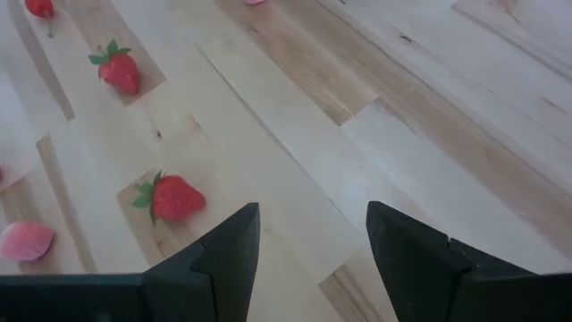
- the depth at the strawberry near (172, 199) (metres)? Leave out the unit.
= 0.203
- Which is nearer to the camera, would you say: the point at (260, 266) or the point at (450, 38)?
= point at (260, 266)
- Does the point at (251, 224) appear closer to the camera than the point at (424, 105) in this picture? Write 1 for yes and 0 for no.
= 1
